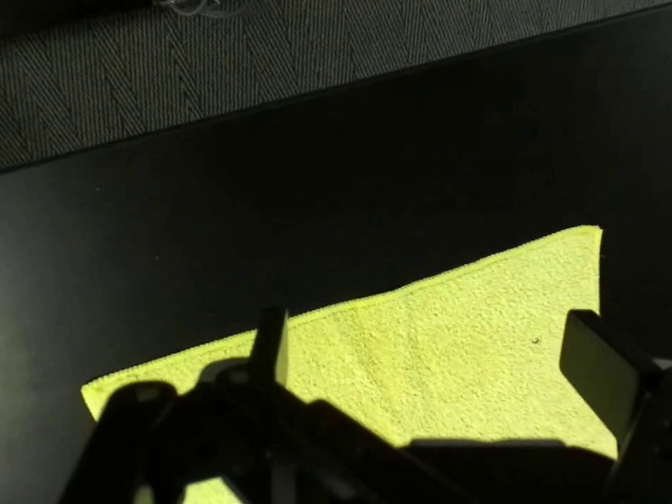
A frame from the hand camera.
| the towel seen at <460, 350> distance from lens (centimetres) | 37.5 |
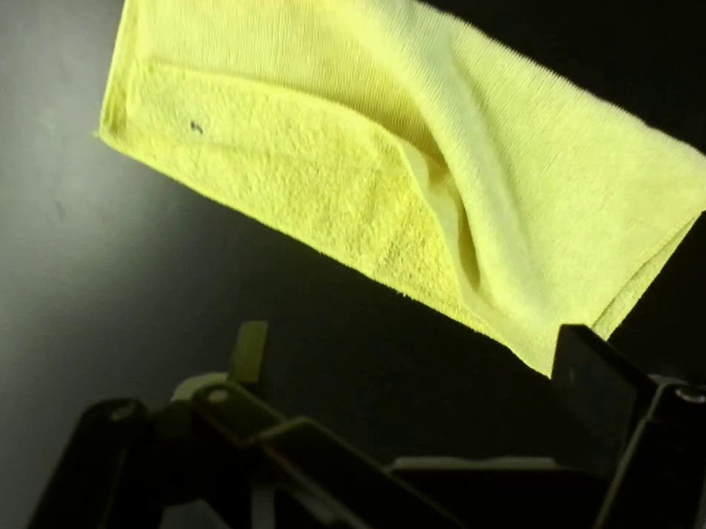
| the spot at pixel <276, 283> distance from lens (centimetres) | 35.6 |
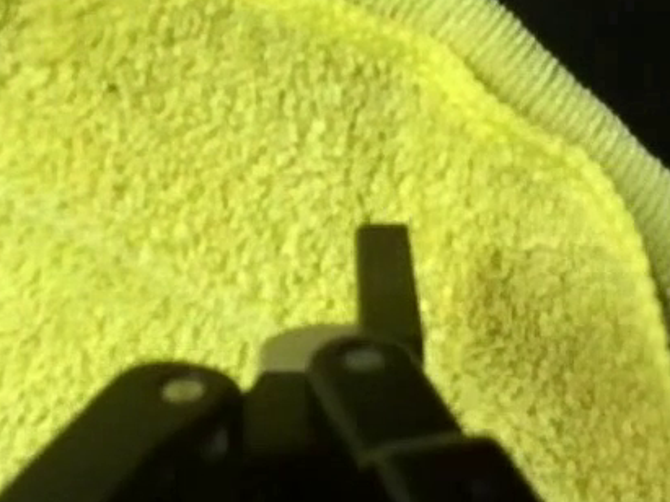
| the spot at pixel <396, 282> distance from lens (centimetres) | 14.8 |
